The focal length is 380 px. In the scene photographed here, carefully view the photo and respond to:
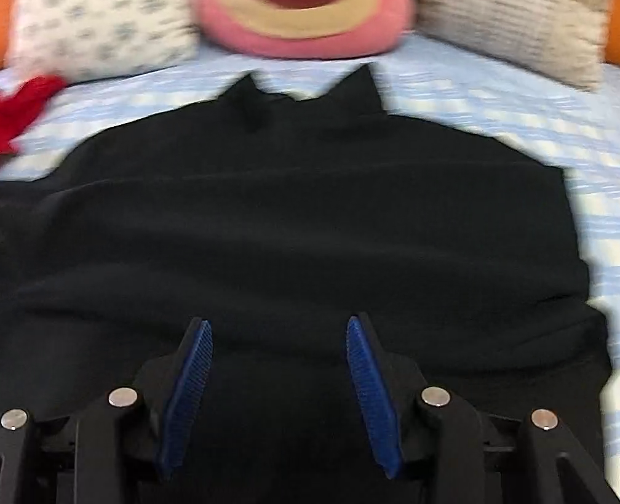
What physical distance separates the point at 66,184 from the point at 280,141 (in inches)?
8.30

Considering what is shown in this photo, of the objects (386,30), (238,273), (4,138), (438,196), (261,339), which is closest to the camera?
(261,339)

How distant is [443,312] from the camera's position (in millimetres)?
188

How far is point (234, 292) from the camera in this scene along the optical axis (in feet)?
0.693

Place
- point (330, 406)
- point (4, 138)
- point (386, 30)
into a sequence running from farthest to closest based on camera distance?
point (386, 30), point (4, 138), point (330, 406)

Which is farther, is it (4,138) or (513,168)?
(4,138)

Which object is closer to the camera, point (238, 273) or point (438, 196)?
point (238, 273)

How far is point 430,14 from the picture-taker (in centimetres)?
53.0

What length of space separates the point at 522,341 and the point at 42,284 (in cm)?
30.9

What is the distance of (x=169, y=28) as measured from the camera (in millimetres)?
500

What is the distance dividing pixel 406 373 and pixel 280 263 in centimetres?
14.4

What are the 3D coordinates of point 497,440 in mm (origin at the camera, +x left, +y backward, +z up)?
(-41, -67, -41)

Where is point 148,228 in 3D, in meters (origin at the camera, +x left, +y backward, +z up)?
(0.105, -0.230, 0.014)

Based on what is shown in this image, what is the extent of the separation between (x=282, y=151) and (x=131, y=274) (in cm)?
16.2

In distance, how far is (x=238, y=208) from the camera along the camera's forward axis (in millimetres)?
257

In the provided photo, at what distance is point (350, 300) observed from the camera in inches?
7.92

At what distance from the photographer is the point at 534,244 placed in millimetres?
204

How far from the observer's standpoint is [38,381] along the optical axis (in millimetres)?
176

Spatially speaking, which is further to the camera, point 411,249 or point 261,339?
point 411,249

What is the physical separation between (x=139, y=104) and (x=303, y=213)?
12.82 inches

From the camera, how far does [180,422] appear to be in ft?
0.242

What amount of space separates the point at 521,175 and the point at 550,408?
7.13 inches

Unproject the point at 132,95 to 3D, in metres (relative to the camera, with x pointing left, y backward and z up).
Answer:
(0.243, -0.445, 0.214)
